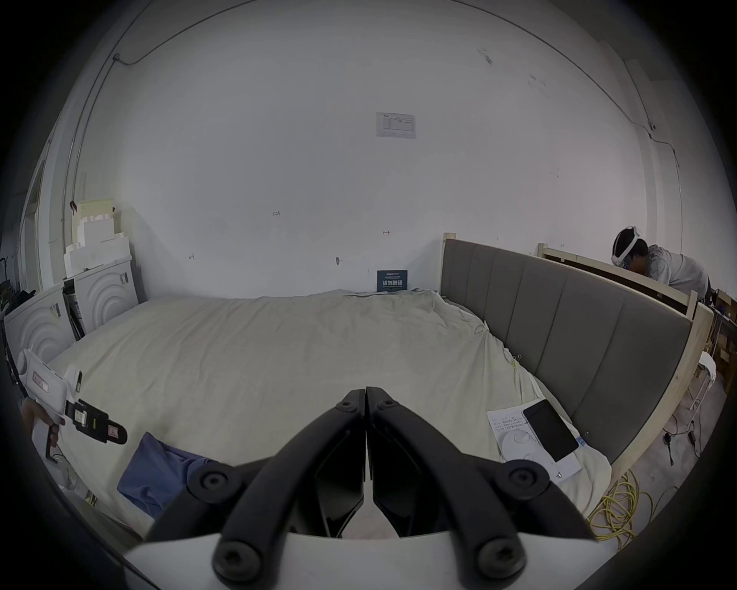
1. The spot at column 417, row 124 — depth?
about 98.6 cm
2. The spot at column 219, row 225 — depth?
about 107.1 cm
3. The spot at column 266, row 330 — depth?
about 75.9 cm
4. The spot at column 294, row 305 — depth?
about 102.4 cm
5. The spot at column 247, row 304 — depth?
about 103.6 cm
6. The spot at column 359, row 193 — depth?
about 110.1 cm
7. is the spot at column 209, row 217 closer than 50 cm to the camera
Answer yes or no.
no
